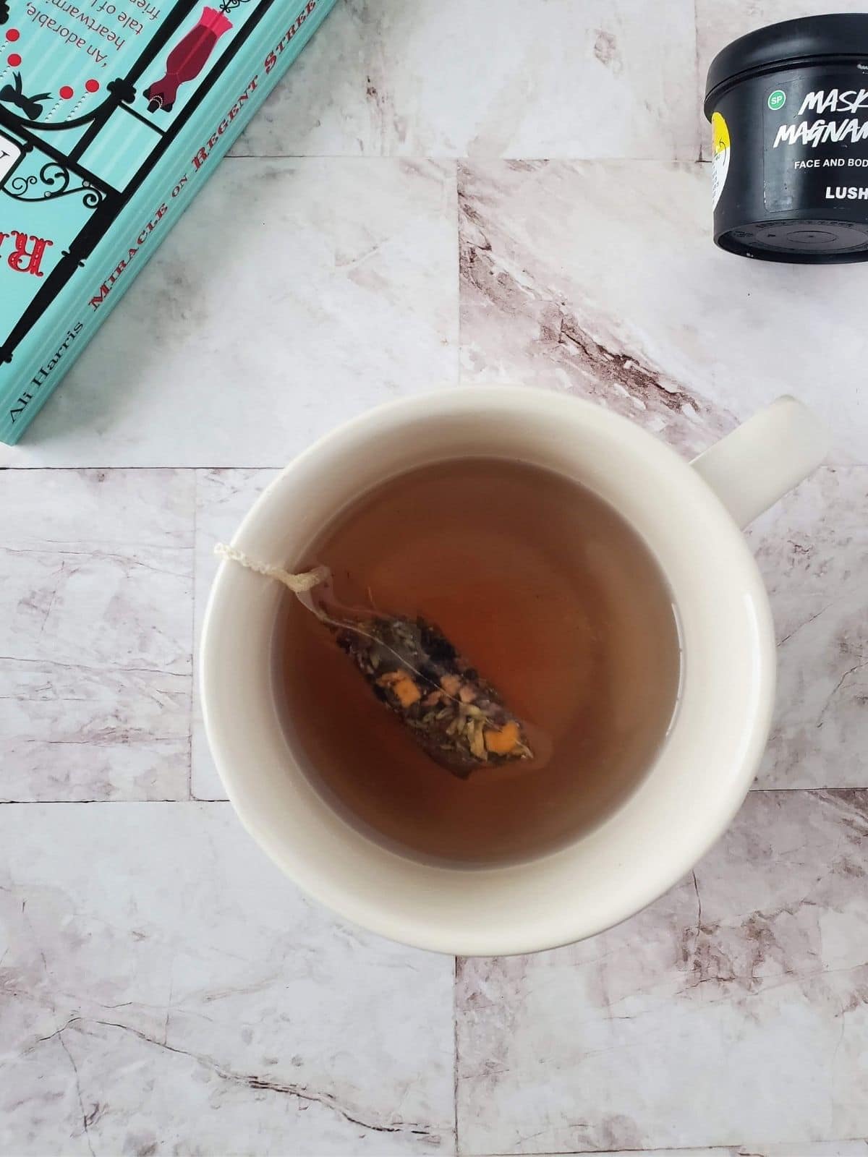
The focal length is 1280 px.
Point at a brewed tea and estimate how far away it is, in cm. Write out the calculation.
Location: (518, 639)
Edges: (414, 854), (557, 476)
Span in the image = sqrt((557 - 414)^2 + (854 - 476)^2) = 404 px
Real span: about 8.4 cm
Depth = focal length * real span / span in the image = 1280 * 8.4 / 404 = 26.6 cm
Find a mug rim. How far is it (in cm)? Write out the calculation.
Location: (514, 936)
Edges: (445, 950), (542, 390)
Span in the image = sqrt((542 - 445)^2 + (950 - 390)^2) = 568 px
Real span: about 10.1 cm
Depth = focal length * real span / span in the image = 1280 * 10.1 / 568 = 22.8 cm
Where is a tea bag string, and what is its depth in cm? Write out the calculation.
Location: (302, 589)
Edges: (219, 543), (457, 700)
Span in the image = sqrt((457 - 219)^2 + (700 - 543)^2) = 285 px
Real span: about 5.4 cm
Depth = focal length * real span / span in the image = 1280 * 5.4 / 285 = 24.3 cm
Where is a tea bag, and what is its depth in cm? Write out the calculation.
Location: (414, 676)
Edges: (219, 544), (526, 759)
Span in the image = sqrt((526 - 219)^2 + (759 - 544)^2) = 375 px
Real span: about 7.7 cm
Depth = focal length * real span / span in the image = 1280 * 7.7 / 375 = 26.3 cm
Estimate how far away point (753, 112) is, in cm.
27.9
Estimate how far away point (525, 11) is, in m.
0.309
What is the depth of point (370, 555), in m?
0.265
